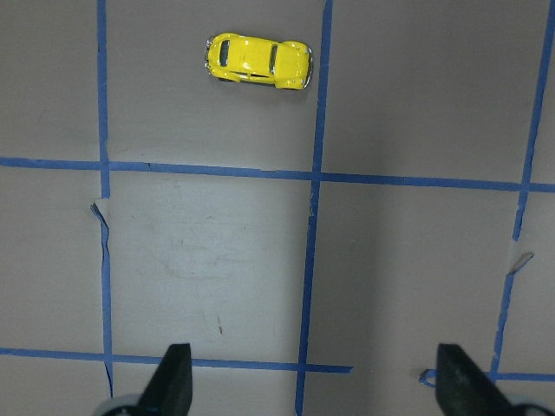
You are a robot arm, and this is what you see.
Operator: At what distance from the camera does the yellow beetle car appear? (in m)
Robot: 0.408 m
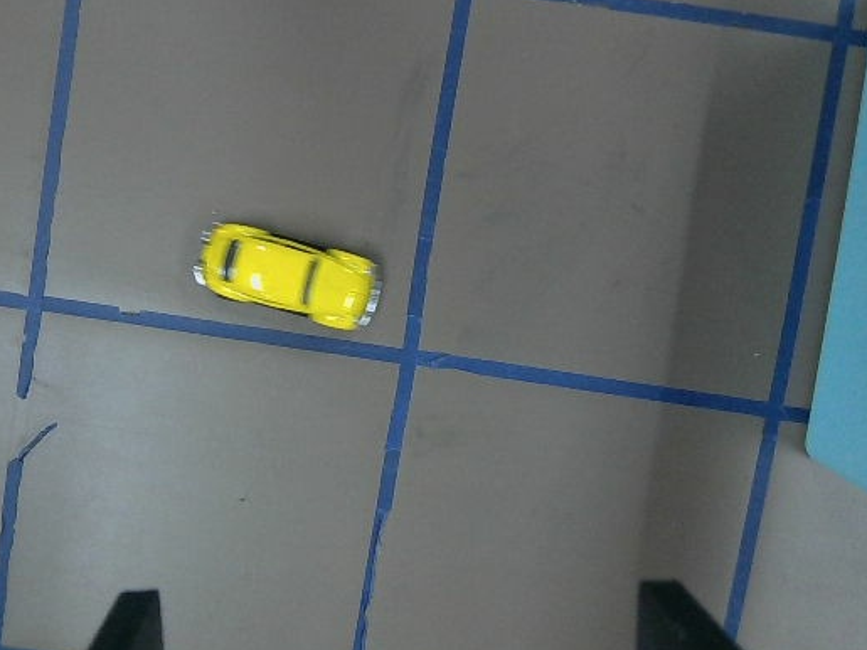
Operator: At what distance from the camera does the yellow beetle car appear? (in m)
Robot: 0.477 m
